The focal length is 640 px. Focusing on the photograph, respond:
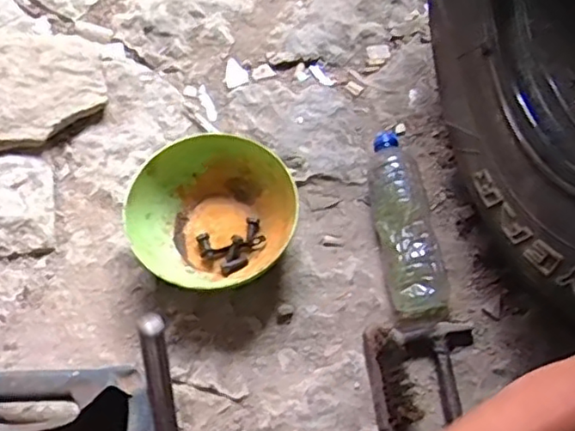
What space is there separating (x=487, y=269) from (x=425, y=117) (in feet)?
0.74

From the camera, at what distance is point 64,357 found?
73.0 cm

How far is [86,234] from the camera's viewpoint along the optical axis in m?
0.79

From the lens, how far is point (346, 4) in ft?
3.03

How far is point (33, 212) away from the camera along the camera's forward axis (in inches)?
30.91

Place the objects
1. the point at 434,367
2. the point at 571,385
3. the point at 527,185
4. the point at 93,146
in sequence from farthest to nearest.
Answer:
the point at 93,146, the point at 434,367, the point at 527,185, the point at 571,385

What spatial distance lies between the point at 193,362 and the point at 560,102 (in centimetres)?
47.1

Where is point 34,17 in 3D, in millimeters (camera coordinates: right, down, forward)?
(-358, -281, 937)

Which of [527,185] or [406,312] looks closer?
[527,185]

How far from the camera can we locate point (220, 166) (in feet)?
2.59

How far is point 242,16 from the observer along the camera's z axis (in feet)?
3.08

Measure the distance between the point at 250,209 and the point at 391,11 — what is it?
383 mm

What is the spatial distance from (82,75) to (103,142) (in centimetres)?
9.2

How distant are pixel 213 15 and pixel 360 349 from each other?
52.4 centimetres

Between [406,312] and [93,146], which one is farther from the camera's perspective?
[93,146]

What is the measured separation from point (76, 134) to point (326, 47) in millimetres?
360

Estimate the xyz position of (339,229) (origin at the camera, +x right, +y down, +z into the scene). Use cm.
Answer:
(6.5, 1.8, 79.2)

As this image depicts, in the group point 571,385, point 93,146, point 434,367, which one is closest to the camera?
point 571,385

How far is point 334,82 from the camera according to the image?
88.4 centimetres

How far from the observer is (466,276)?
0.75 m

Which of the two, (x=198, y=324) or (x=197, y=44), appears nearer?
(x=198, y=324)

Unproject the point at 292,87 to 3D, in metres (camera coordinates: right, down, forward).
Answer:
(0.008, -0.176, 0.878)

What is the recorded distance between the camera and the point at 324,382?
2.268 feet
